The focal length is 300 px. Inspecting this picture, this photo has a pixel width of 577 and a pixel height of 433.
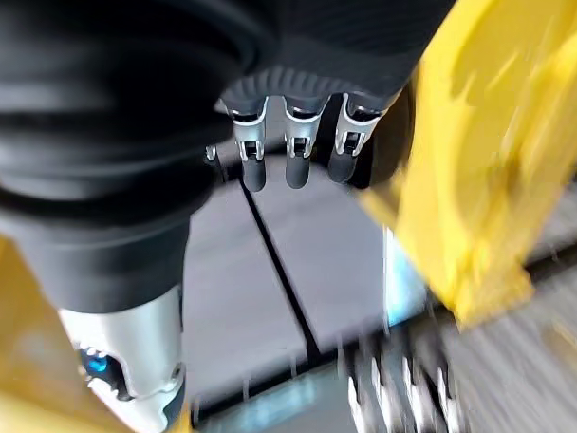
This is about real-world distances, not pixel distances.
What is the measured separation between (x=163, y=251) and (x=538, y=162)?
0.239m

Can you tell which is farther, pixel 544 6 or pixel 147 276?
pixel 544 6

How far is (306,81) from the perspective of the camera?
0.254 ft

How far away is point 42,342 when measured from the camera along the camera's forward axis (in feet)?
0.585

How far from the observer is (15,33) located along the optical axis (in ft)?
0.115

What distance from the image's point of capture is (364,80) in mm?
82

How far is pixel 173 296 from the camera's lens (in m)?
0.072

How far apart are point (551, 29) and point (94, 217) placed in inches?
8.97

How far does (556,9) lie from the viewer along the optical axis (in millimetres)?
157

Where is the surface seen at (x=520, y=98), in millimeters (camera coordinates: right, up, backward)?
(142, 72, -194)

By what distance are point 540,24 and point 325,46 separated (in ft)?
0.564

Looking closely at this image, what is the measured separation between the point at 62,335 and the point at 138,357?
6.51 inches

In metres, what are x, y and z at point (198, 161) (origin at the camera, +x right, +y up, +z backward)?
(-0.019, 0.011, -0.061)

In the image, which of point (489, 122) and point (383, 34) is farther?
point (489, 122)

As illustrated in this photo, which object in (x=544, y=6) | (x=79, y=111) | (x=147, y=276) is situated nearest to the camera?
(x=79, y=111)

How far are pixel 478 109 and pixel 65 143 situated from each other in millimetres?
242

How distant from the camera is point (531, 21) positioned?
168 millimetres

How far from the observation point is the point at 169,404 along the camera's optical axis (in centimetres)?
8.3

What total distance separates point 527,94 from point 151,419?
0.816 ft

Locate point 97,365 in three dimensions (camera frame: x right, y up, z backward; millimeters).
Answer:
(-47, -37, -70)

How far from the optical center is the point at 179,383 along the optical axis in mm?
83

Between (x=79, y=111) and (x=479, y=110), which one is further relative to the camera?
(x=479, y=110)

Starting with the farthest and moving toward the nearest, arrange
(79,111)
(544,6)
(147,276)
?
(544,6)
(147,276)
(79,111)
